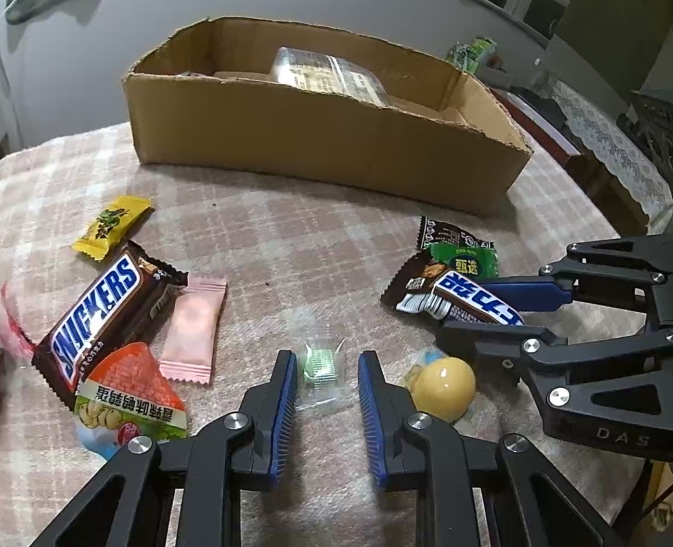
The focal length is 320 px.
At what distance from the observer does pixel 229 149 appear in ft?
0.549

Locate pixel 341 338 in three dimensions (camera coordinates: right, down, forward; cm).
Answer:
(0.2, 2.8, 13.9)

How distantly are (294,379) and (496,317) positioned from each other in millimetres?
94

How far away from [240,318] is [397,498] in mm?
99

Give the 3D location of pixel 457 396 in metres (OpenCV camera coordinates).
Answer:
(0.048, 0.048, 0.114)

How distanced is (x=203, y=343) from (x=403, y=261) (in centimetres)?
11.1

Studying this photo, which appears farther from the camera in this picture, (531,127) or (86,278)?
(531,127)

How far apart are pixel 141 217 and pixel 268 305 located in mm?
88

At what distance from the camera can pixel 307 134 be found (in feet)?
0.526

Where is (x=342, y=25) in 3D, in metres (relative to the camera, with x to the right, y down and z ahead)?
(0.017, -0.543, 0.547)

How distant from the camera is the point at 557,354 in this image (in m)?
0.093

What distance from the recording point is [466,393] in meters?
0.116

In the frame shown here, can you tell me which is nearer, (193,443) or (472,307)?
(193,443)

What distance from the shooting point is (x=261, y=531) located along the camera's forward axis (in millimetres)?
84

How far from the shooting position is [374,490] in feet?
0.332

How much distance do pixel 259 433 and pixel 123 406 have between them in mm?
51

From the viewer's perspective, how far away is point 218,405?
0.358 feet

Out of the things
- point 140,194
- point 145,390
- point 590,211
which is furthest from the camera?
point 590,211

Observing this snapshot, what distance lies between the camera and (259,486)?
66mm

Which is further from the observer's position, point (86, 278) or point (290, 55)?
point (290, 55)

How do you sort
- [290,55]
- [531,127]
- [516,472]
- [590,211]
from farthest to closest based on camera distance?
1. [531,127]
2. [590,211]
3. [290,55]
4. [516,472]

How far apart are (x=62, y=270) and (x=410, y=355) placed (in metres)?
0.179

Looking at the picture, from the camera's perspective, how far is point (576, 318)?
0.588 feet
